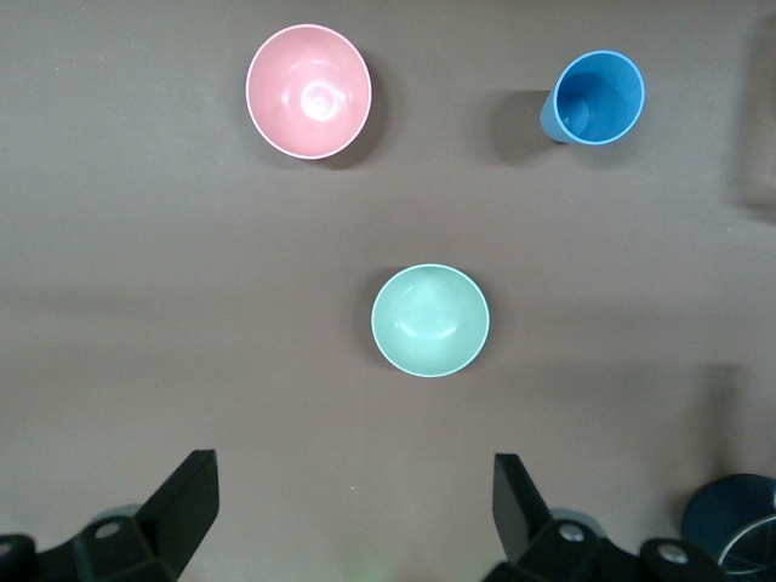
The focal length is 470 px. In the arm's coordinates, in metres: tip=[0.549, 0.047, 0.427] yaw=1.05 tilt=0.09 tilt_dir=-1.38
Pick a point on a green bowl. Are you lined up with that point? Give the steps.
Green bowl: at (429, 312)
Where the gripper would land: (402, 281)
Offset right in the image ≈ 0.033 m
Offset up in the image ≈ -0.040 m
Image right, in the arm's axes = (cos(yaw), sin(yaw)) = (cos(1.05), sin(1.05)) = (0.498, 0.867)
Image up, in the arm's axes = (-sin(yaw), cos(yaw)) = (-0.867, 0.498)
Move = offset right × image right + offset up × image up = 0.033 × (0.498, 0.867) + (-0.040) × (-0.867, 0.498) = (0.051, 0.009) m
New position = tip + move = (0.549, 0.047) + (0.051, 0.009) = (0.600, 0.056) m
Length of the move = √(0.051² + 0.009²) = 0.052 m
Lined up (within 0.02 m)? 0.052 ≥ 0.02, so no
